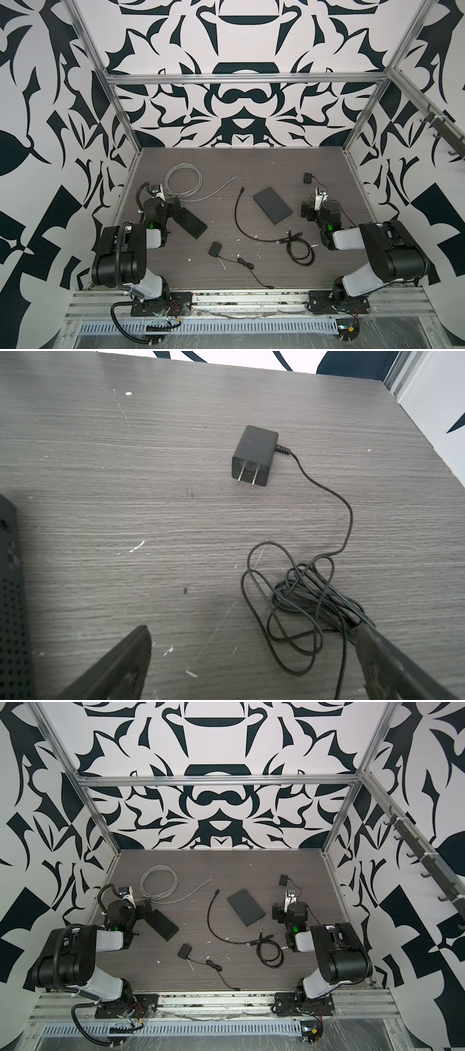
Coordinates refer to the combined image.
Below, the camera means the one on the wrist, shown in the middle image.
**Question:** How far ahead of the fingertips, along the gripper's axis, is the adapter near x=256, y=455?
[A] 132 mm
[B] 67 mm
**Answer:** A

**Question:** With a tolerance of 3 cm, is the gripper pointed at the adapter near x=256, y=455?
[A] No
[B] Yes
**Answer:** A

